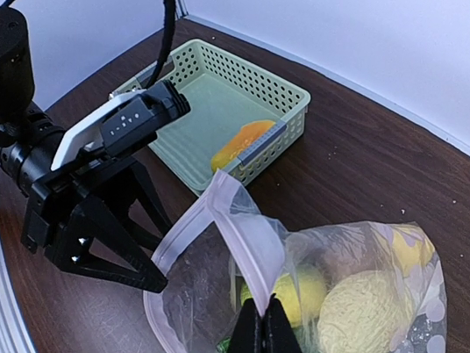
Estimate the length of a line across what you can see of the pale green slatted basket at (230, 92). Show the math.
Real size: about 22.2 cm
Opposite edges: (190, 189), (251, 63)
Size in pixels = sqrt((251 - 190)^2 + (189 - 63)^2) = 140 px
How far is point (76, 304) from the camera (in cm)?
33.6
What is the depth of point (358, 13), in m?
0.448
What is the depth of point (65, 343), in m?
0.299
